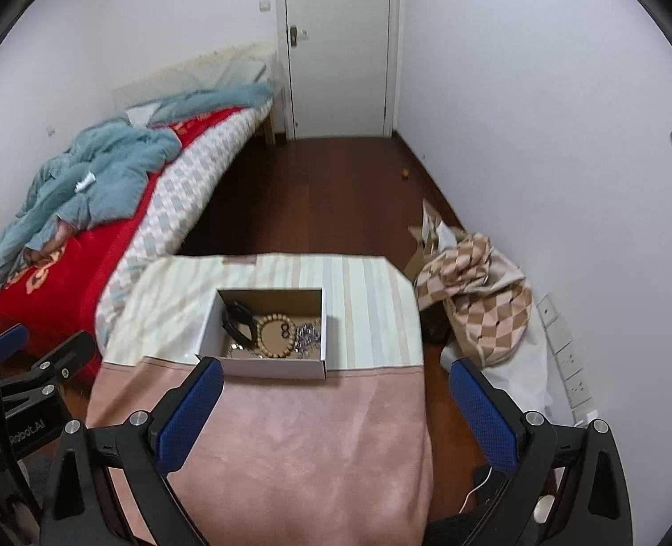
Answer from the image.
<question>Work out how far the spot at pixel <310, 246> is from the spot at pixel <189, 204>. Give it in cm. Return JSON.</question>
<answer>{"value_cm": 60.8}</answer>
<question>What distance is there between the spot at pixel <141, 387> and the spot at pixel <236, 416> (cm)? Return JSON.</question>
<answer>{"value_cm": 18.0}</answer>
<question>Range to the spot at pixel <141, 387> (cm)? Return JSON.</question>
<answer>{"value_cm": 34.0}</answer>
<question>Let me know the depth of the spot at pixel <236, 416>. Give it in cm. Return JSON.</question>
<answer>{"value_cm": 33.7}</answer>
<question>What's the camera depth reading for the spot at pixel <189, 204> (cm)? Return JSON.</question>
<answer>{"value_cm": 72.8}</answer>
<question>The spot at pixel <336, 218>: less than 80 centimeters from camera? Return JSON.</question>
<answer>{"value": false}</answer>
